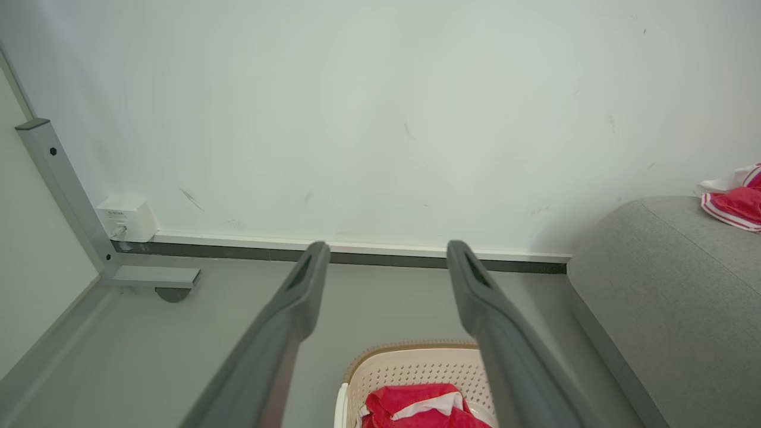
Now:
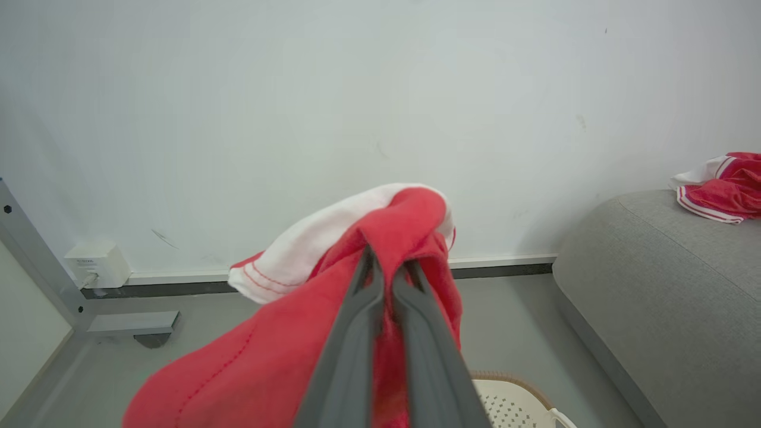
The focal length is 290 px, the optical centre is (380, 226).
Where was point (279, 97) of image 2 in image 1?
[316, 69]
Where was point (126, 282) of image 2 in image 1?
[151, 238]
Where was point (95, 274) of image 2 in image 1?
[124, 227]
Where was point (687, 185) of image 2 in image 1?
[713, 193]
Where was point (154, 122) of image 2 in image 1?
[196, 83]
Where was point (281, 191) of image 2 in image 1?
[308, 163]
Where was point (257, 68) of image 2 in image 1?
[299, 38]
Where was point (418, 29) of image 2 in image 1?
[459, 12]
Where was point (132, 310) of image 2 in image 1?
[155, 266]
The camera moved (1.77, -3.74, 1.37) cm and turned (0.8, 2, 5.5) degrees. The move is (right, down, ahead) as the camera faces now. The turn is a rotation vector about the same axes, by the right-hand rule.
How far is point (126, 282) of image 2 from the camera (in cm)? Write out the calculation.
Match in image 1: (151, 238)
Lens distortion: too large to triangulate
Estimated depth ≈ 65.5 cm
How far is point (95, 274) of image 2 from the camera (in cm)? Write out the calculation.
Match in image 1: (124, 227)
Lens distortion: too large to triangulate
Estimated depth ≈ 59.8 cm
